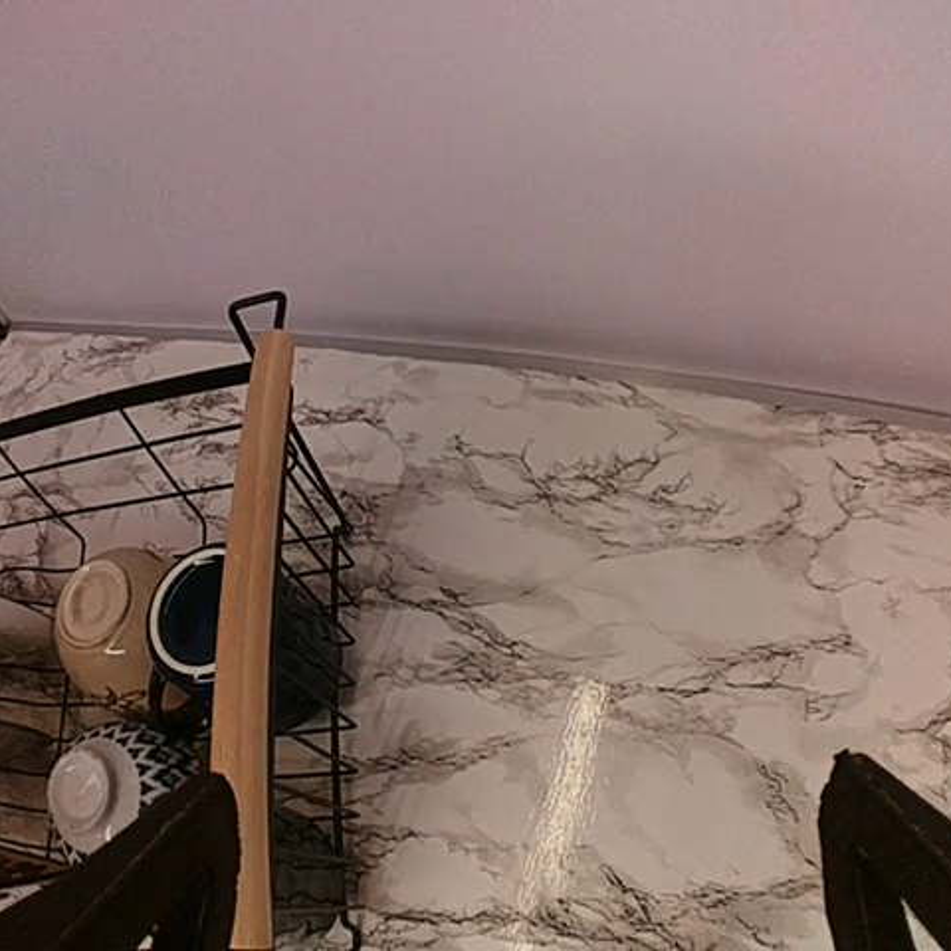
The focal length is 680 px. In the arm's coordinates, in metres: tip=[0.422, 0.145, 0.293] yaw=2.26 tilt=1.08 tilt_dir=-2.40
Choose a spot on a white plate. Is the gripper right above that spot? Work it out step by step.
White plate: pixel (12, 629)
Spot straight below the gripper: (577, 871)
Offset right in the picture ≈ -0.339 m
Offset up in the picture ≈ 0.107 m
Picture right, in the arm's axes = (cos(yaw), sin(yaw)) = (cos(2.26), sin(2.26)) = (-0.636, 0.772)
Picture up, in the arm's axes = (-sin(yaw), cos(yaw)) = (-0.772, -0.636)
Move = offset right × picture right + offset up × picture up = -0.339 × (-0.636, 0.772) + 0.107 × (-0.772, -0.636) = (0.133, -0.330) m
Goal = tip + move = (0.422, 0.145) + (0.133, -0.330) = (0.555, -0.185) m
Distance to move = √(0.133² + (-0.330)²) = 0.356 m
Lined up (within 0.02 m)? 0.356 ≥ 0.02, so no
